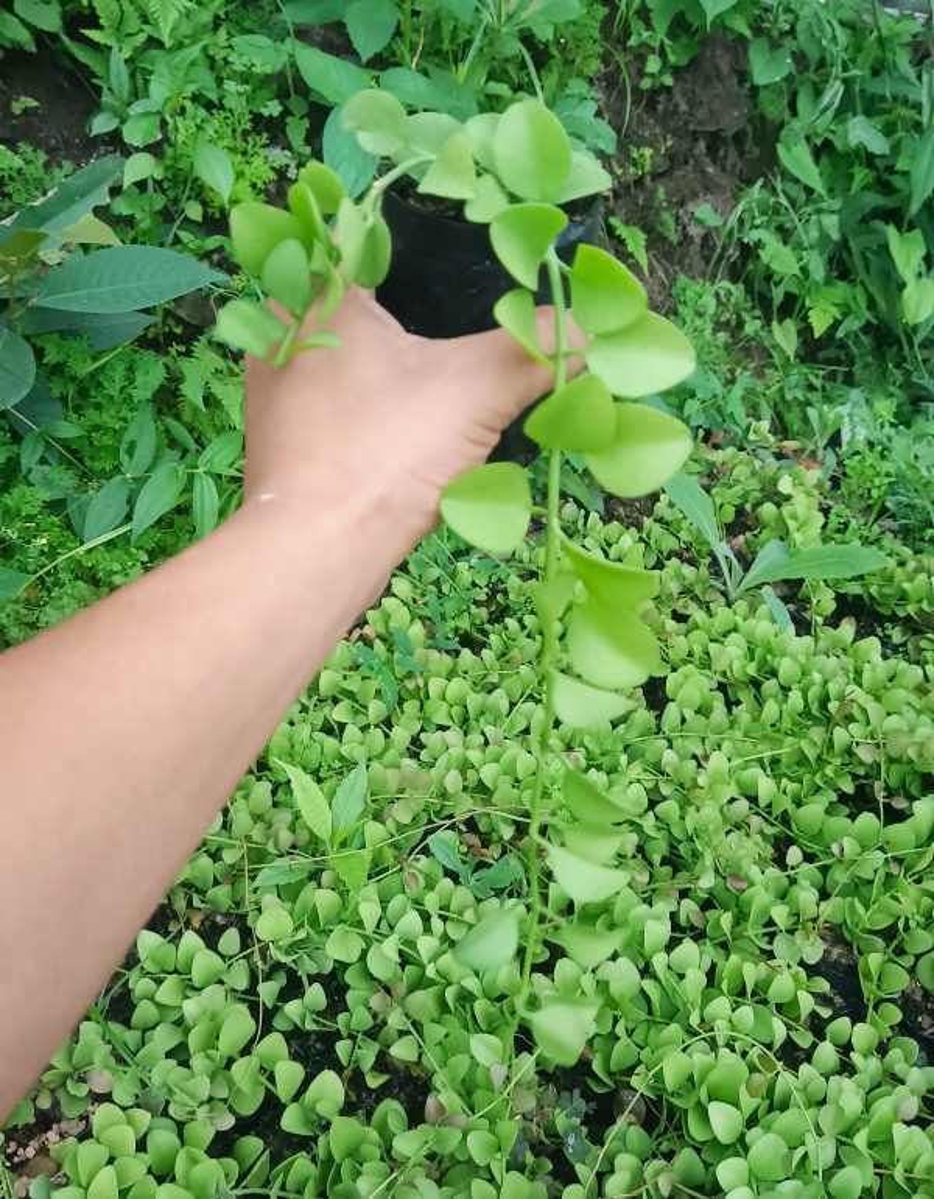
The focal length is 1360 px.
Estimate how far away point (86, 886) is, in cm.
37.0
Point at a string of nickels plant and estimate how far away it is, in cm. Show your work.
Position in the image: (550, 645)
Edge pixels: (519, 1019), (556, 253)
Apparent span = sqrt((556 - 519)^2 + (1019 - 253)^2) = 767 px
True span: about 23.3 cm
Depth = focal length * true span / apparent span = 1360 * 23.3 / 767 = 41.3 cm
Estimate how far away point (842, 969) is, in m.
0.651
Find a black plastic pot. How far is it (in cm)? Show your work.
Position in the image: (458, 279)
Edge pixels: (386, 195), (533, 450)
Apparent span = sqrt((533 - 386)^2 + (450 - 195)^2) = 294 px
True span: about 11.6 cm
Depth = focal length * true span / apparent span = 1360 * 11.6 / 294 = 53.7 cm
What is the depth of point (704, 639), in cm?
77.4
